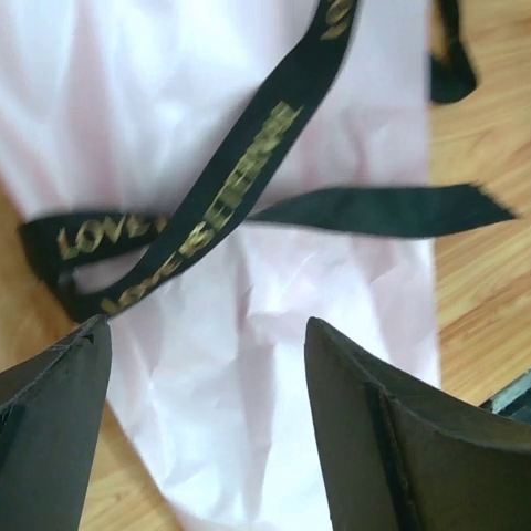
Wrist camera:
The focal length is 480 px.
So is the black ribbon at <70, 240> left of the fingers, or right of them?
left
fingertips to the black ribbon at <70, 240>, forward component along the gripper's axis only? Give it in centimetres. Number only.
4.1
